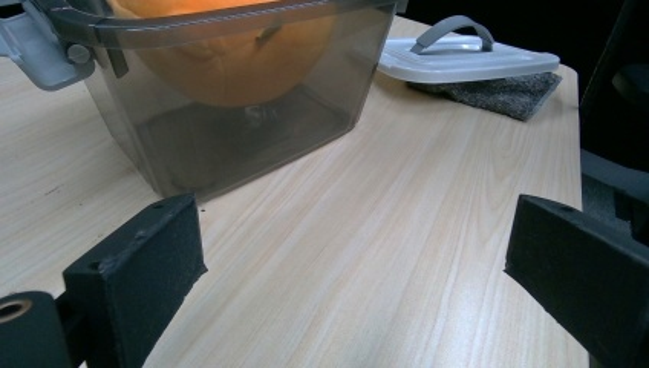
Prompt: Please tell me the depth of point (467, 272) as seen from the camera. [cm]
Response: 22.2cm

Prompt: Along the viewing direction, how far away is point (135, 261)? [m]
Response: 0.062m

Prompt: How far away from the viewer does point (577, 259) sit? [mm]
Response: 71mm

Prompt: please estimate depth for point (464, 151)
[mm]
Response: 319mm

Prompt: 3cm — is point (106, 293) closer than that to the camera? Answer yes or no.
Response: no

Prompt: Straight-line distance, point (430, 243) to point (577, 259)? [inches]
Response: 6.6in

